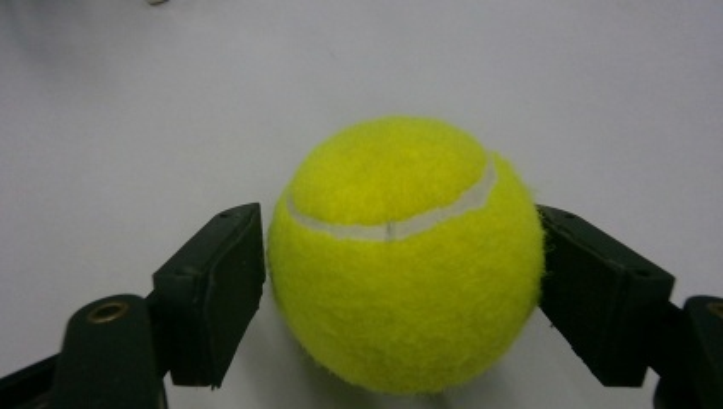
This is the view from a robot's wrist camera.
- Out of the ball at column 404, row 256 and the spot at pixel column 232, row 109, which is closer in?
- The ball at column 404, row 256
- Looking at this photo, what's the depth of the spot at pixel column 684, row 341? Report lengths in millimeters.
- Approximately 60 mm
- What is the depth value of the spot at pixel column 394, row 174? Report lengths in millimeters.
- Approximately 68 mm
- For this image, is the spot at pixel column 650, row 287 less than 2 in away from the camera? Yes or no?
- No
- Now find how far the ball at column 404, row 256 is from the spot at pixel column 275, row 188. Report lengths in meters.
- Approximately 0.088 m
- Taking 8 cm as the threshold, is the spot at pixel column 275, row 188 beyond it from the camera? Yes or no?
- Yes
